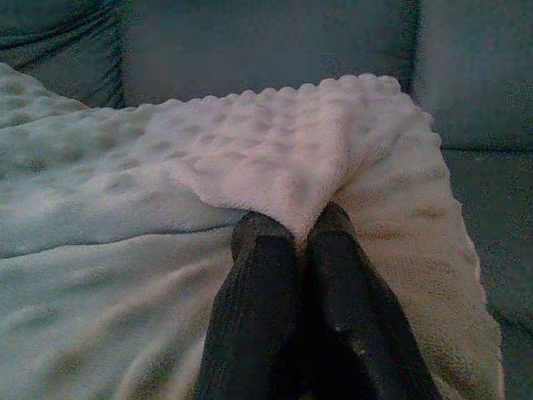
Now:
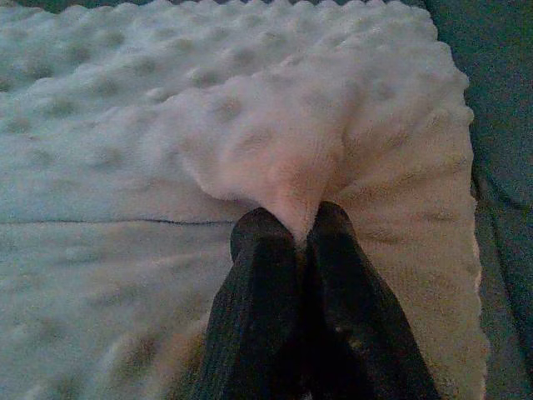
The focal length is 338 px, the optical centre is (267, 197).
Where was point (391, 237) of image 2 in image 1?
moved
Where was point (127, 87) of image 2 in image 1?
hidden
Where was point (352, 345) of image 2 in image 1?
on the gripper
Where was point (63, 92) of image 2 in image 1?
hidden
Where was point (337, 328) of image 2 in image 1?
on the gripper
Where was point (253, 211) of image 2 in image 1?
on the gripper
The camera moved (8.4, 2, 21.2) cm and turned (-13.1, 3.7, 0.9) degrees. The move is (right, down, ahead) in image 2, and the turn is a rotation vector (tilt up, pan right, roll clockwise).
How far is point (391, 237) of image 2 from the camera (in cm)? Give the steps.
In image 1: it moved, so can't triangulate
Estimated depth ≈ 10.6 cm
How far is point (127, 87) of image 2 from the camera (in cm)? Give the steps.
In image 1: hidden, so can't triangulate
Estimated depth ≈ 14.6 cm
